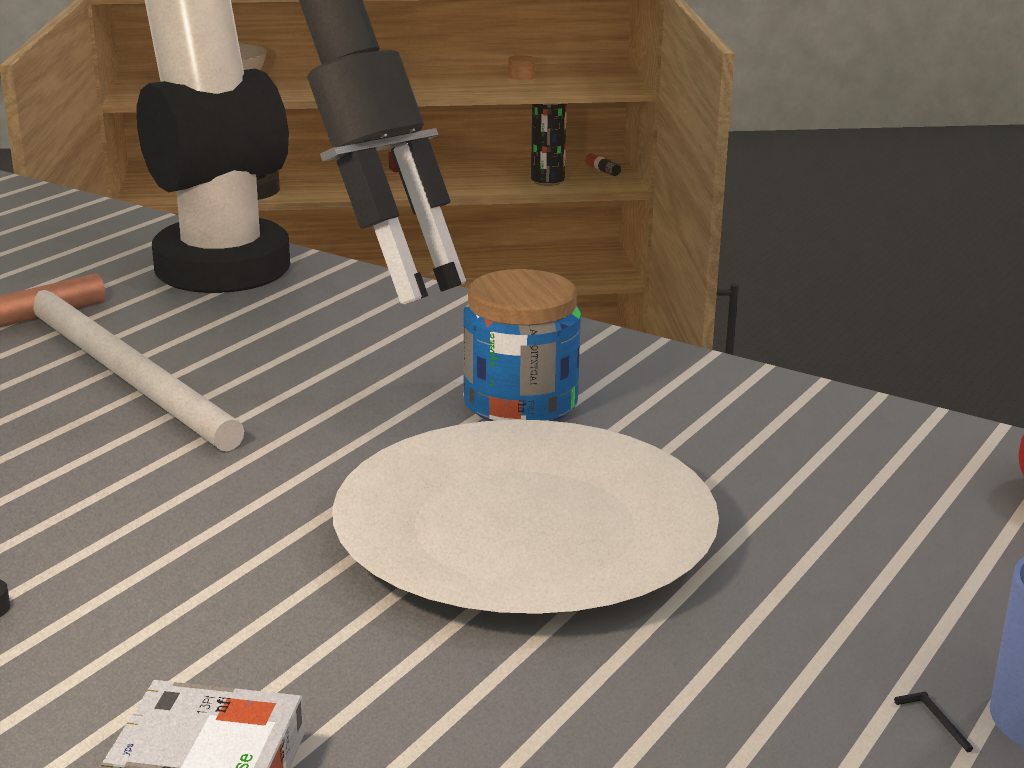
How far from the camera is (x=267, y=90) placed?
1.351 metres

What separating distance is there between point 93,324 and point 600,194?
1.168 m

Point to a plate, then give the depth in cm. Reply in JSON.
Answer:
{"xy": [525, 516], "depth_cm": 100.0}

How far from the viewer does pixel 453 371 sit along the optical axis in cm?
122.0

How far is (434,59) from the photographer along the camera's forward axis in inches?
93.00

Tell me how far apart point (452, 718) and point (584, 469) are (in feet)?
0.937

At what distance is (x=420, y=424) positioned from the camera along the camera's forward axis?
3.712 feet

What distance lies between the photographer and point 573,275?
2385 millimetres

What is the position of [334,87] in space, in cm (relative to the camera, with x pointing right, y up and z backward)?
(-12.7, 21.2, -106.4)

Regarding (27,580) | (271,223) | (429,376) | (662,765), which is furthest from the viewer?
(271,223)

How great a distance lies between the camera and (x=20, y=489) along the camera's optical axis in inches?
40.68

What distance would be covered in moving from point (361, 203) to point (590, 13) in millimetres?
1389

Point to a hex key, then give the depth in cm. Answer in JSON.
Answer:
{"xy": [937, 713], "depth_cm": 81.3}

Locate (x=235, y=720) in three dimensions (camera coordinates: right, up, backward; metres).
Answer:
(-0.142, -0.173, -0.764)

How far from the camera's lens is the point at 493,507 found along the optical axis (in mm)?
1010

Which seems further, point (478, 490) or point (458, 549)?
point (478, 490)

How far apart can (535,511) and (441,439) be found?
10.6cm

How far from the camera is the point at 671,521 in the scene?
0.981 metres

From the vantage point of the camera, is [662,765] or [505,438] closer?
[662,765]
